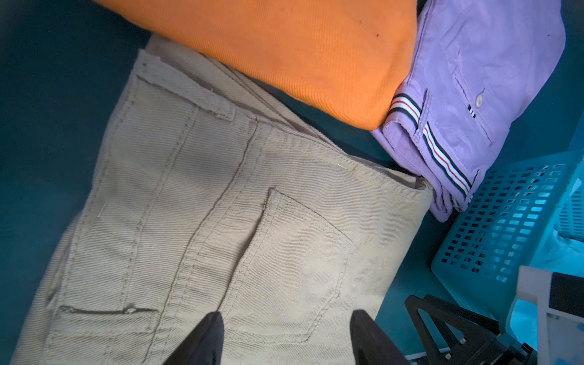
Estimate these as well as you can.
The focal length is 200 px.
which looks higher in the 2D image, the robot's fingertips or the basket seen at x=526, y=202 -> In the 2D image, the basket seen at x=526, y=202 appears higher than the robot's fingertips.
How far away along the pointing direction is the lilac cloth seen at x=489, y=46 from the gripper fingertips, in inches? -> Around 8.9 inches to go.
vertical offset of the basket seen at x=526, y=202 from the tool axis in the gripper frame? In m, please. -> The TCP, moving up or down in the gripper's own frame to center on the basket seen at x=526, y=202, needs to go 0.041 meters down.
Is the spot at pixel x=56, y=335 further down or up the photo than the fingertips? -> The spot at pixel x=56, y=335 is further down in the photo.
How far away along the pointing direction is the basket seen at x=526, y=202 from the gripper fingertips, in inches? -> Around 6.1 inches to go.
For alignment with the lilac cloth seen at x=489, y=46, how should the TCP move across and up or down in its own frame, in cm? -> In the gripper's frame, pointing the fingers straight at the lilac cloth seen at x=489, y=46 calls for a shift of 24.0 centimeters to the right and 11.9 centimeters up.
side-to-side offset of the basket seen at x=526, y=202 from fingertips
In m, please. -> Something like 0.293 meters to the right.
